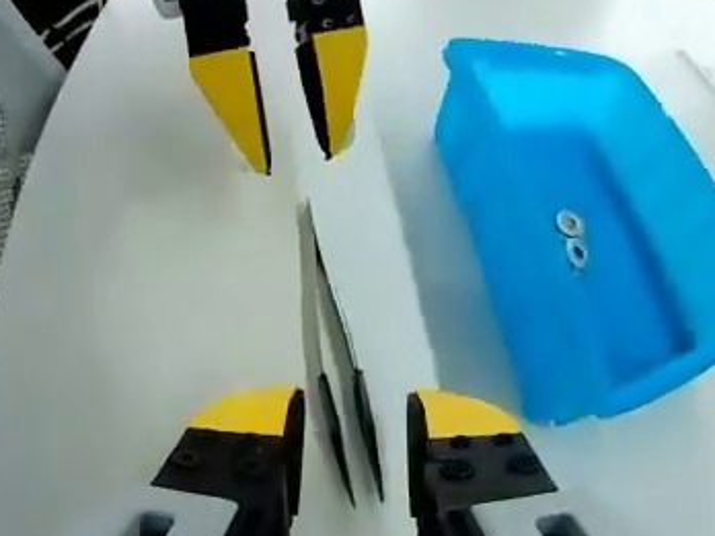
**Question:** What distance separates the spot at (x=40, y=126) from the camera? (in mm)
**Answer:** 204 millimetres.

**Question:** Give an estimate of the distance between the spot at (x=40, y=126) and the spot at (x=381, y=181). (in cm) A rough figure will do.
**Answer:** 21 centimetres.

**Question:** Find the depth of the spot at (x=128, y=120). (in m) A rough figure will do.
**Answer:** 0.20 metres.

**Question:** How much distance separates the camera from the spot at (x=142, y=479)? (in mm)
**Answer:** 124 millimetres.

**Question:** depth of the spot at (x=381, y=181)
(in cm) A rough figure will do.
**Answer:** 20 centimetres.

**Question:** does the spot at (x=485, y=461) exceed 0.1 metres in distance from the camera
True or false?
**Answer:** False.

